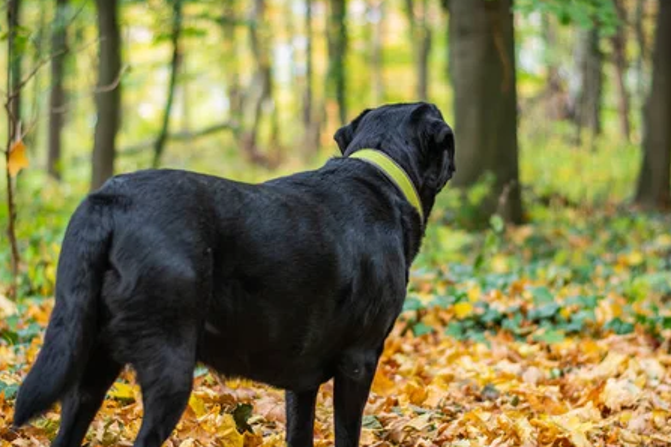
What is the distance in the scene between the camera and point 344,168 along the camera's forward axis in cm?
374

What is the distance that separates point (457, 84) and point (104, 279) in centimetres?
897

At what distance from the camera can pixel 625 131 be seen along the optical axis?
22.7 meters

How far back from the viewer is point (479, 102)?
11079mm

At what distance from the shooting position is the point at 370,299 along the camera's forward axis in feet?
11.3

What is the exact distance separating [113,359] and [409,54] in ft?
110

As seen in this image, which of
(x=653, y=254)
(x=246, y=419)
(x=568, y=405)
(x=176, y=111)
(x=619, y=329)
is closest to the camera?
(x=246, y=419)

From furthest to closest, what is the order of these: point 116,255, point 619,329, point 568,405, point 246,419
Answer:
point 619,329, point 568,405, point 246,419, point 116,255

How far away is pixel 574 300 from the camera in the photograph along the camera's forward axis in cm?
680

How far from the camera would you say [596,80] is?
894 inches

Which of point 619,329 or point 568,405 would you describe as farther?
point 619,329

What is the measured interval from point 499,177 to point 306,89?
18231 millimetres

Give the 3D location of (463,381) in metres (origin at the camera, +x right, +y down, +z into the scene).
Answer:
(0.83, 1.03, 5.41)

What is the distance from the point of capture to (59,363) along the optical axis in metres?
2.71

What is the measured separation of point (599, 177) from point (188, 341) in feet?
45.6

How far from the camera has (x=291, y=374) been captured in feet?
11.0

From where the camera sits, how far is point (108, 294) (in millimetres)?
2790

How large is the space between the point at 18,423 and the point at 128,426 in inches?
60.5

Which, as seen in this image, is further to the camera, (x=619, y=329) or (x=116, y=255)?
(x=619, y=329)

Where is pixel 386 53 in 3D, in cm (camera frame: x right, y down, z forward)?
(214, -714, 3547)

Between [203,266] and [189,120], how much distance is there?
3688 cm

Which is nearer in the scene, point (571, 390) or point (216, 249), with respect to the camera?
point (216, 249)

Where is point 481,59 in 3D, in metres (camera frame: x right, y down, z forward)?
(1.90, -2.14, 11.04)
